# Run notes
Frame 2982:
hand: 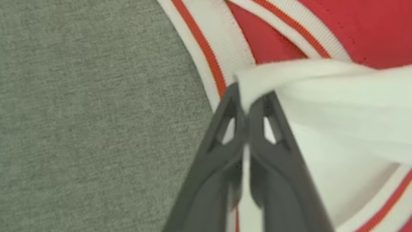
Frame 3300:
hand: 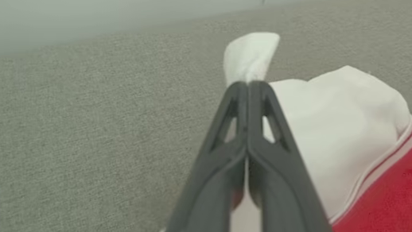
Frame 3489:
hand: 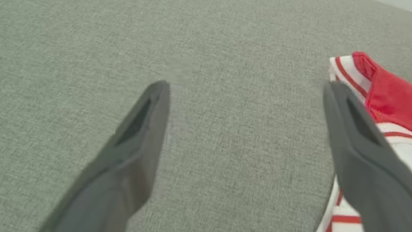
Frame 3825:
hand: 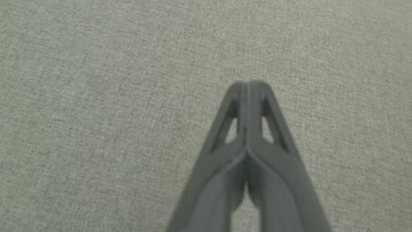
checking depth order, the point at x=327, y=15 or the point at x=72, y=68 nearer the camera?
point at x=72, y=68
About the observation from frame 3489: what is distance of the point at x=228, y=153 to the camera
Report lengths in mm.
234
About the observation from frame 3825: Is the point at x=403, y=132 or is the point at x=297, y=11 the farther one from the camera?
point at x=297, y=11
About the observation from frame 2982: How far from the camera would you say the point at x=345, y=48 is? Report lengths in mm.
144
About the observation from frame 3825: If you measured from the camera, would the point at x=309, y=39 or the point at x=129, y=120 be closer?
point at x=129, y=120
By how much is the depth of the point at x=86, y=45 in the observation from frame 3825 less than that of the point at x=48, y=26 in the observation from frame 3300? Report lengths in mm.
235
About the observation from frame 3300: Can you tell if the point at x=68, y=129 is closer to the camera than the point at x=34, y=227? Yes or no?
No
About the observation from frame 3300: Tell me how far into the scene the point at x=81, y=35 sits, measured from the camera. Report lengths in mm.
478
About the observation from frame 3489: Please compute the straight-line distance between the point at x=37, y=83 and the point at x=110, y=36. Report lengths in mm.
64
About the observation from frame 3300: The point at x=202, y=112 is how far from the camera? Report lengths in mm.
260
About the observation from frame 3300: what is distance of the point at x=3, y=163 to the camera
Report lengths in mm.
233
